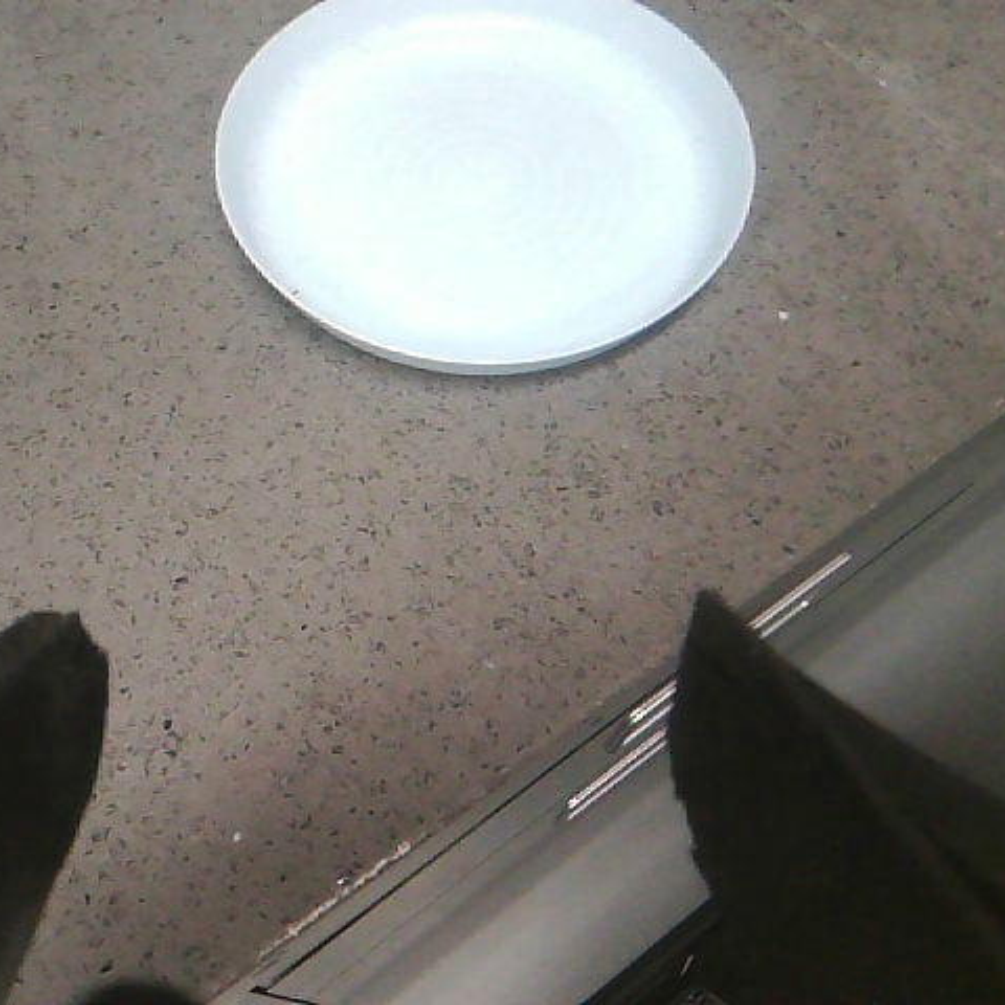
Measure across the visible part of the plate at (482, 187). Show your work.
Actual span ≈ 18.0 cm
Edges: (218, 186), (752, 186)
Apparent span = 752 - 218 = 534 px
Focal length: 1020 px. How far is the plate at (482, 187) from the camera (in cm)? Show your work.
Distance from the camera = focal length · actual span / apparent span = 1020 · 18.0 / 534 = 34.4 cm
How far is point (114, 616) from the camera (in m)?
0.295
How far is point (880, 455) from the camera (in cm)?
31.7
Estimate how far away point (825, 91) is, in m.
0.390
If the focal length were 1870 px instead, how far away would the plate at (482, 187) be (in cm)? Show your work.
Distance from the camera = focal length · actual span / apparent span = 1870 · 18.0 / 534 = 63.0 cm
